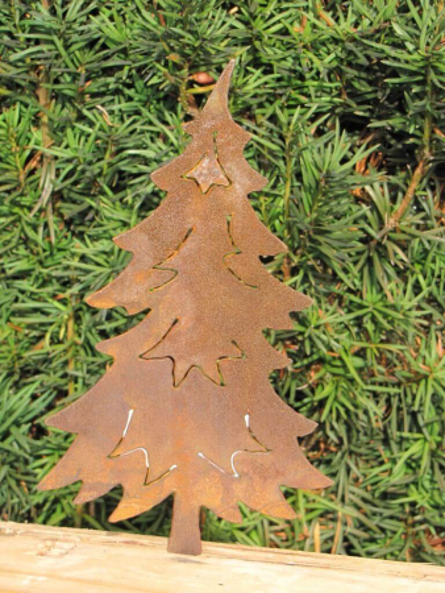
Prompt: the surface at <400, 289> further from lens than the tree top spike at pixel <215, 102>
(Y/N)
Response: Y

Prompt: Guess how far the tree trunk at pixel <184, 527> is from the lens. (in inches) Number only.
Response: 24.4

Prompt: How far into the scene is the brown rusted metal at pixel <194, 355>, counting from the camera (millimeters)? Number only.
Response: 612

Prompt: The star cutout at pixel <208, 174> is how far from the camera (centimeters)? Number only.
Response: 59.7

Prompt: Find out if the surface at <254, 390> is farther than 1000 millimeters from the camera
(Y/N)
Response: N

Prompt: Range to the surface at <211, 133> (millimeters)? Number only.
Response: 596

